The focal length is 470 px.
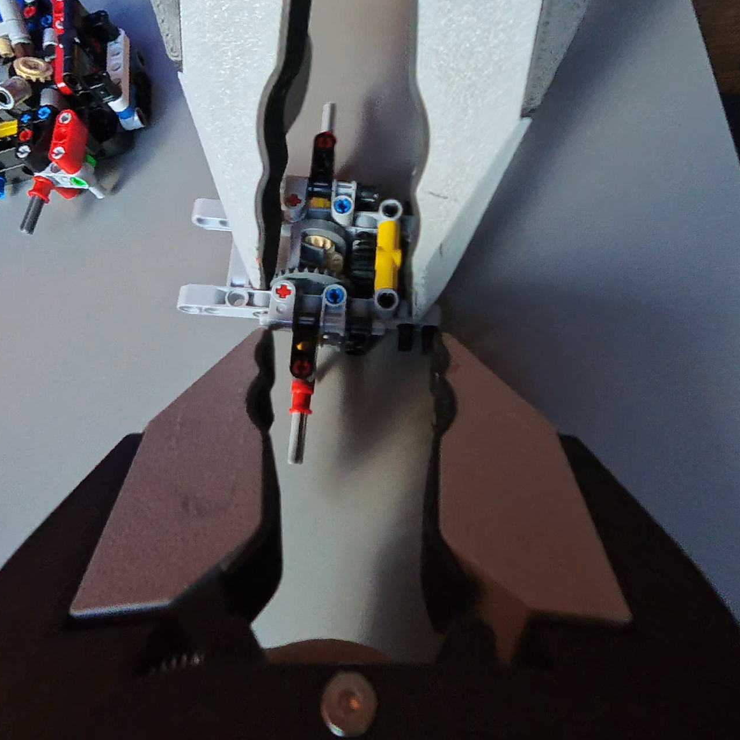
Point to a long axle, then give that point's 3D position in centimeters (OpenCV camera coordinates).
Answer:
[297,438], at (-2.2, 2.1, 14.2)

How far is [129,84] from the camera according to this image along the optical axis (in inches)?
7.55

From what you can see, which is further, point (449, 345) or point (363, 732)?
point (449, 345)

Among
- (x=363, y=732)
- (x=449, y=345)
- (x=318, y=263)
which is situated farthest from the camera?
(x=318, y=263)

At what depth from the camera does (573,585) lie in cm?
6.6

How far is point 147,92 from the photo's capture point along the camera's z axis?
205mm

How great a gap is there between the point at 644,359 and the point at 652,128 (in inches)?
3.54

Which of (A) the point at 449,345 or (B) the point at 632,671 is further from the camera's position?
(A) the point at 449,345

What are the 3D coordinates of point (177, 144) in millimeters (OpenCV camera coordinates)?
(-83, -97, 201)

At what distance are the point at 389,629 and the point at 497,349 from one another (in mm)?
96

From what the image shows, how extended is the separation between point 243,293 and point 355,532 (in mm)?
86

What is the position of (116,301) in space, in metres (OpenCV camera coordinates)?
(-0.101, -0.027, 0.182)

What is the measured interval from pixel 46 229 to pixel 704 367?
25.6 centimetres

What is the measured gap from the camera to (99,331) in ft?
0.589

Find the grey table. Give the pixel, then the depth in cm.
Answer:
[39,394], 17.5 cm

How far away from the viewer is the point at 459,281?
6.70 inches

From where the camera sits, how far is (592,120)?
18.2 centimetres

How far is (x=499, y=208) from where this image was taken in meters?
0.176

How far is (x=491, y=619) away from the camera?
6.6 cm
